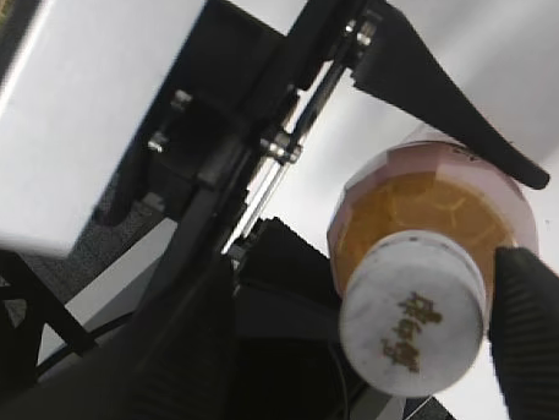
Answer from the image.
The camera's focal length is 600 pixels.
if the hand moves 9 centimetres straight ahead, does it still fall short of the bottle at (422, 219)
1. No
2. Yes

1

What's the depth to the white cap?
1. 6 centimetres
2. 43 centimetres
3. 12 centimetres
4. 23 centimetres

3

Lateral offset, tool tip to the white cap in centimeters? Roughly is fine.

1 centimetre to the right.

